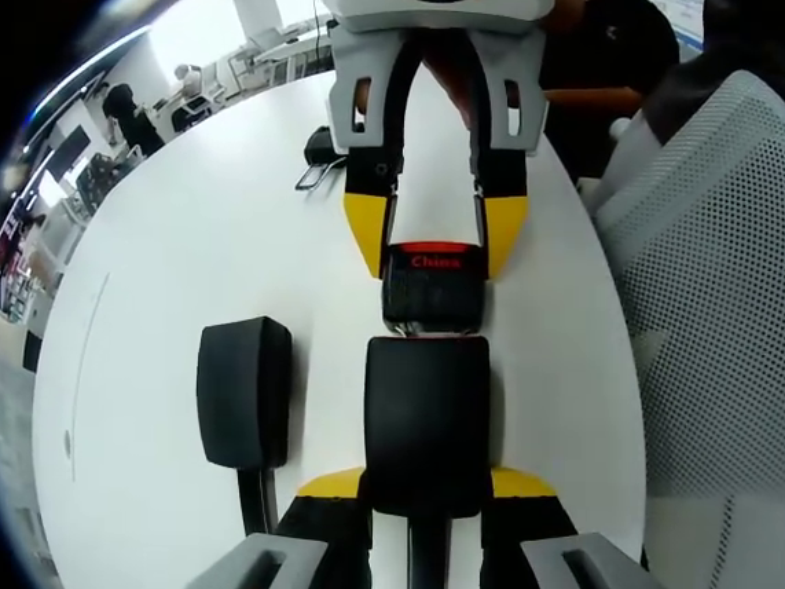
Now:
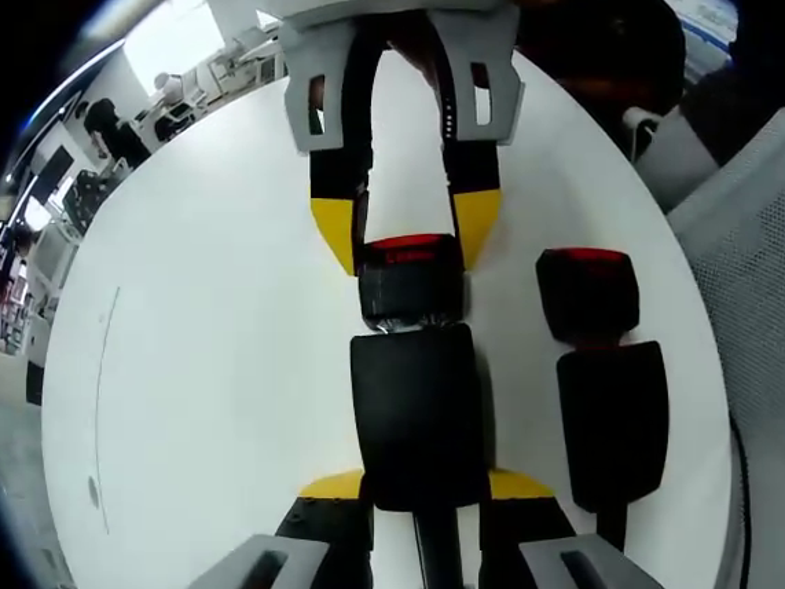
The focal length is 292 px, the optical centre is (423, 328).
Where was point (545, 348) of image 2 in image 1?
hidden
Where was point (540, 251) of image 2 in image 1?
hidden
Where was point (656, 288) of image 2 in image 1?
[549, 287]
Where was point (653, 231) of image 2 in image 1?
[565, 228]
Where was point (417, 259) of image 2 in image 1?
moved
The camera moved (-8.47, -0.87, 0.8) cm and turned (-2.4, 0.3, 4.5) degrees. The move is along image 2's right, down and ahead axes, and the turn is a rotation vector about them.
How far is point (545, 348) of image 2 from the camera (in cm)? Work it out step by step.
Same point in image 1: hidden, so can't triangulate
Depth by eye: about 14.0 cm
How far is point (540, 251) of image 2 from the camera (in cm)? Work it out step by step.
Same point in image 1: hidden, so can't triangulate
Depth by eye: about 15.9 cm
